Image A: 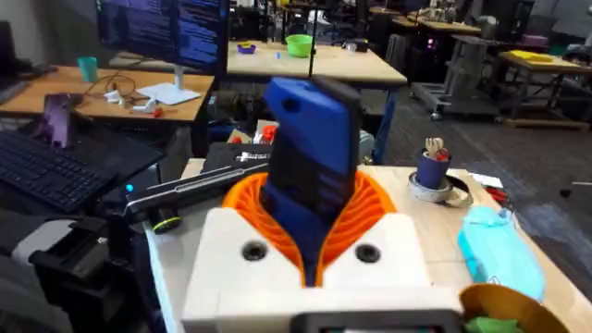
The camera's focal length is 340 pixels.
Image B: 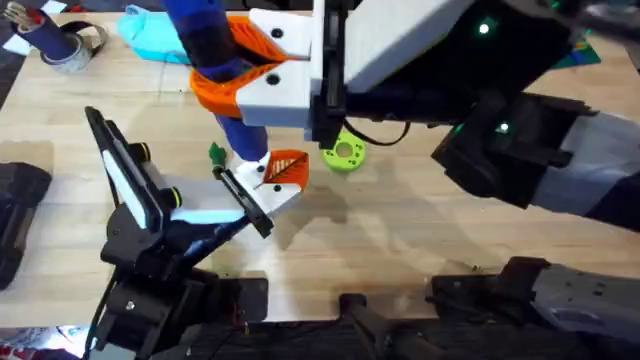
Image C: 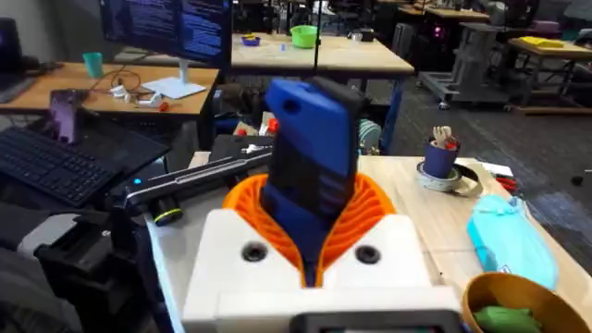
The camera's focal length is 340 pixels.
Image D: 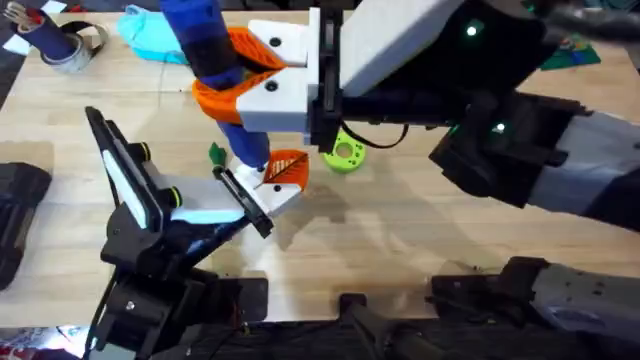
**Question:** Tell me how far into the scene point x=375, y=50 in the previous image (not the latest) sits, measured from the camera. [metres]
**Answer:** 2.47 m.

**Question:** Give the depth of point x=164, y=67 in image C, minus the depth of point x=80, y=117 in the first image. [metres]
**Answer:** 0.91 m.

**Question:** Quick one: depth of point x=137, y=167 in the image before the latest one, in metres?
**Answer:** 0.81 m.

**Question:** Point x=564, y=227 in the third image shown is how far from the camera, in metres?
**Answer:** 1.95 m.

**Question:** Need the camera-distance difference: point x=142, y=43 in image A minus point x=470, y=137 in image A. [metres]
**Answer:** -1.81 m.

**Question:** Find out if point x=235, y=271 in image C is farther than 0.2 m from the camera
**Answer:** Nope.

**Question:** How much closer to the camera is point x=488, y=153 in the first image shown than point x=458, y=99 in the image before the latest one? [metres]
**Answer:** 0.60 m.

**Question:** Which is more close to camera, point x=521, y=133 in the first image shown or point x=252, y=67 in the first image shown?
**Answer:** Point x=252, y=67 in the first image shown.

